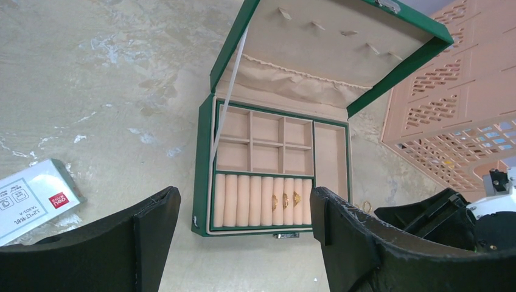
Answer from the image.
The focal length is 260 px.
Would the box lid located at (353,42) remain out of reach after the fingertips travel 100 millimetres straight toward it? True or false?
true

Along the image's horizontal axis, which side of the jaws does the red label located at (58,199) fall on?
left

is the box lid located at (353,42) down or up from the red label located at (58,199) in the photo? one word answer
up

